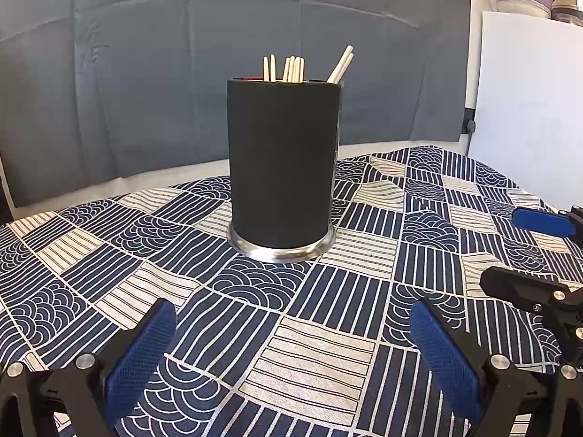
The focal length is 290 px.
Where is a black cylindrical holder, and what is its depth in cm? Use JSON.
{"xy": [283, 134], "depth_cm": 22.0}
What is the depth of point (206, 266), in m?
0.260
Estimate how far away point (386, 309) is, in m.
0.220
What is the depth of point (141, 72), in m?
0.372
